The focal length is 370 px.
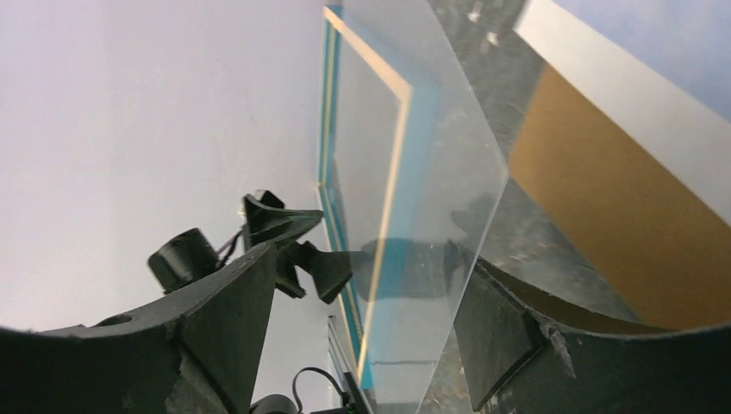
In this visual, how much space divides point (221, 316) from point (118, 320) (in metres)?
0.022

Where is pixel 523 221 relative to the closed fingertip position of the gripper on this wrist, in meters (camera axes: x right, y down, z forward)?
(0.071, -0.011, 0.012)

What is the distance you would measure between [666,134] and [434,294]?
0.558 feet

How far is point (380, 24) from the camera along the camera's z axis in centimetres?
37.1

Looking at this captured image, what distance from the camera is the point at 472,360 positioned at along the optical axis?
0.110 m

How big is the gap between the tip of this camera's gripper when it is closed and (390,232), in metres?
0.196

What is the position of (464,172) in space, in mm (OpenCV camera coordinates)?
(55, -19, 203)

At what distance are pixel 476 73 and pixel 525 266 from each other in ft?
0.338

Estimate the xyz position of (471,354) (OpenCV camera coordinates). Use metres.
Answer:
(0.033, 0.044, 0.112)

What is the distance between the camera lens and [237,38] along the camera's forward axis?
2.319ft

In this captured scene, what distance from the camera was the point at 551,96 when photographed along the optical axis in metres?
0.137

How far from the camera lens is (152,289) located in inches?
27.41

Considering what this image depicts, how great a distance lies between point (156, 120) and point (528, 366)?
763 millimetres

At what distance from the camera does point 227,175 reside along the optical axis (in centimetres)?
71.5

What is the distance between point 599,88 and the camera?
116mm

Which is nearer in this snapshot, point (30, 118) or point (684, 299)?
point (684, 299)

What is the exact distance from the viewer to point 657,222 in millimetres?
101

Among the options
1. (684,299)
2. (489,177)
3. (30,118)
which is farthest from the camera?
(30,118)

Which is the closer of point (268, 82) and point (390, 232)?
point (390, 232)

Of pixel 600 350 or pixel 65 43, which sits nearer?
pixel 600 350

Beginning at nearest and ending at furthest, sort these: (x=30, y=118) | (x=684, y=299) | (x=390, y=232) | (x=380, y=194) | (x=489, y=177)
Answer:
(x=684, y=299) < (x=489, y=177) < (x=390, y=232) < (x=380, y=194) < (x=30, y=118)

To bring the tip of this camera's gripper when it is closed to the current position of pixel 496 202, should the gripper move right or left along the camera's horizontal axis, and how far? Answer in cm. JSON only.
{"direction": "right", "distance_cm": 6.3}

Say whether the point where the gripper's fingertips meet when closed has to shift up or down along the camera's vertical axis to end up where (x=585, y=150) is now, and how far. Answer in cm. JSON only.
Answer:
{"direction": "up", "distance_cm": 3.6}

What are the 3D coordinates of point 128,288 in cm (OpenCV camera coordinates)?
(-43.7, 14.9, 68.7)

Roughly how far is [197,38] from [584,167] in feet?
2.459

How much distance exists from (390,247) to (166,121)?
556 millimetres

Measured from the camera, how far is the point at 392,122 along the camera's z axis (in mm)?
330
